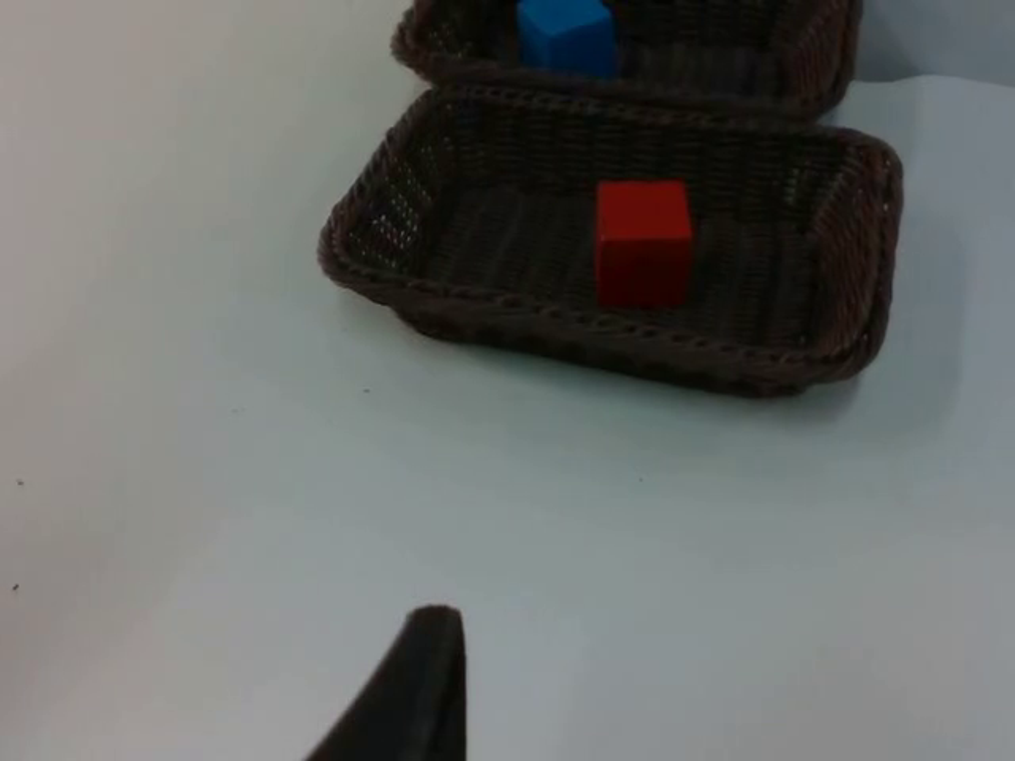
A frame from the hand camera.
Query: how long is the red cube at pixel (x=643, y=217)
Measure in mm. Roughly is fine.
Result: About 69 millimetres
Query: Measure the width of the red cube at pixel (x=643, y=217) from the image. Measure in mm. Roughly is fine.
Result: About 49 millimetres
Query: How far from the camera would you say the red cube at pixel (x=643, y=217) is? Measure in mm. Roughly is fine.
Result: About 515 millimetres
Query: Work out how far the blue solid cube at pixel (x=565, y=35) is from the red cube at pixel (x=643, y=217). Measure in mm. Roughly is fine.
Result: About 189 millimetres
